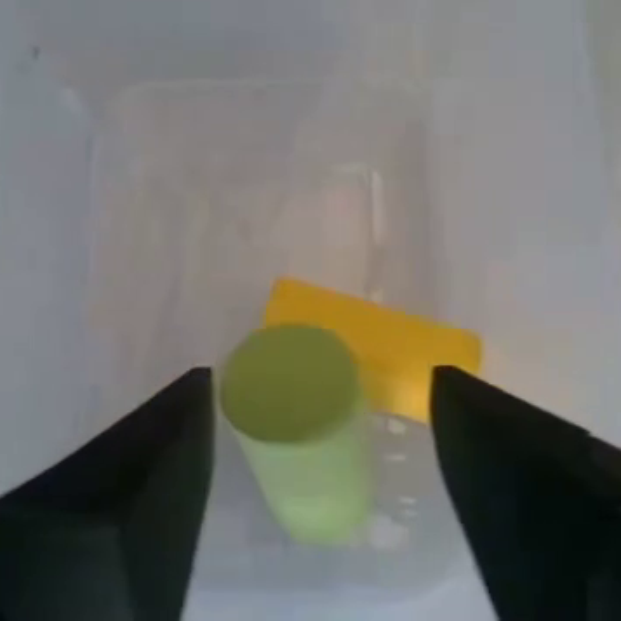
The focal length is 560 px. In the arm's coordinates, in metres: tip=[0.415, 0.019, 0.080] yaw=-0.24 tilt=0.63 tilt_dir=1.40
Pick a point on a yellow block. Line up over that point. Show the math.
Yellow block: pixel (380, 350)
Going straight down, the gripper lands at: (320, 402)
Error right in the picture ≈ 0.018 m
Error up in the picture ≈ 0.019 m
Picture right, in the arm's axes = (cos(yaw), sin(yaw)) = (cos(-0.24), sin(-0.24)) = (0.971, -0.238)
Picture up, in the arm's axes = (-sin(yaw), cos(yaw)) = (0.238, 0.971)
Move = error right × picture right + error up × picture up = 0.018 × (0.971, -0.238) + 0.019 × (0.238, 0.971) = (0.022, 0.014) m
New position = tip + move = (0.415, 0.019) + (0.022, 0.014) = (0.437, 0.033) m
Length of the move = √(0.022² + 0.014²) = 0.026 m
Lined up before the move (within 0.02 m)? 0.026 ≥ 0.02, so no
